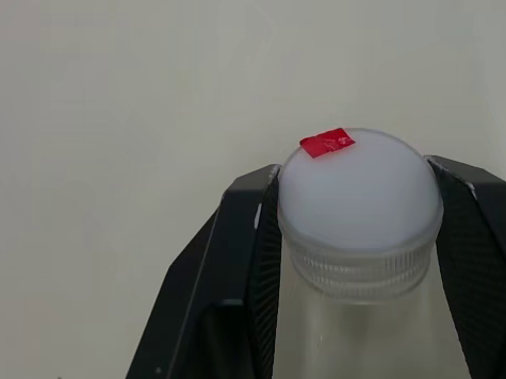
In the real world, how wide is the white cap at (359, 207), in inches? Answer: 1.3 inches.
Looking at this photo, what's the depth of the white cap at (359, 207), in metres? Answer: 0.080 metres.
